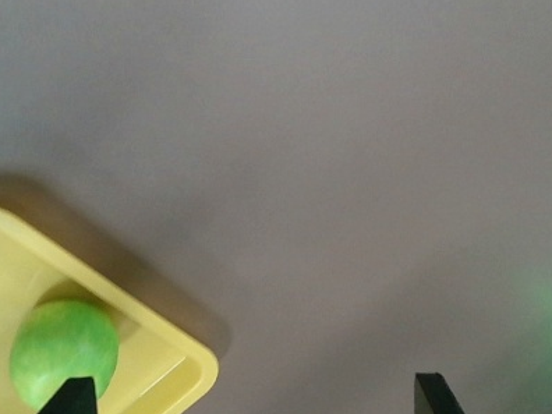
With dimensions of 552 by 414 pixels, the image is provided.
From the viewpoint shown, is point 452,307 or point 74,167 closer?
point 74,167

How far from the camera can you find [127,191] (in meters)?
0.415

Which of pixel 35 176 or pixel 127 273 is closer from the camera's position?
pixel 35 176

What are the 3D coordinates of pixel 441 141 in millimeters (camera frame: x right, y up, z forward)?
(142, 56, 457)

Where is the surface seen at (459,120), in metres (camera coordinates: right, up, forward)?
(0.155, 0.073, 0.450)

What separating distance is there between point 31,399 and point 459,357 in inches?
17.05

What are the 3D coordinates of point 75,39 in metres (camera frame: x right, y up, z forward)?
(-0.131, 0.110, 0.354)

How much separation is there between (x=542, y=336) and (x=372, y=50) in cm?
41.7

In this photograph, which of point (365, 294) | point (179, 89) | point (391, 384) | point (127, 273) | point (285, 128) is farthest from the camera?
point (391, 384)

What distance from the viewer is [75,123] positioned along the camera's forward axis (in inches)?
15.00

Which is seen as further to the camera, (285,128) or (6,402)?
(6,402)

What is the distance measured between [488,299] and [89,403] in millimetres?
503

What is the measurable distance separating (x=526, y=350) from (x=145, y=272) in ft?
1.475

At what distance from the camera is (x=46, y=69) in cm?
35.9

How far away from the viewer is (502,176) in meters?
0.491

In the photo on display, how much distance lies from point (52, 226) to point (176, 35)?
174 mm

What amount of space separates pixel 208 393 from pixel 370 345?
0.170 m

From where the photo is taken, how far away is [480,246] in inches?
20.73

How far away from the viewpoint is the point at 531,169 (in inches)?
19.44

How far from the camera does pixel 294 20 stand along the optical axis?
1.242 feet

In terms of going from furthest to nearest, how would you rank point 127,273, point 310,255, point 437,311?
point 437,311 → point 310,255 → point 127,273

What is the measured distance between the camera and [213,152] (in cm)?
41.5

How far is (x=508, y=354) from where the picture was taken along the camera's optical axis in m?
0.620
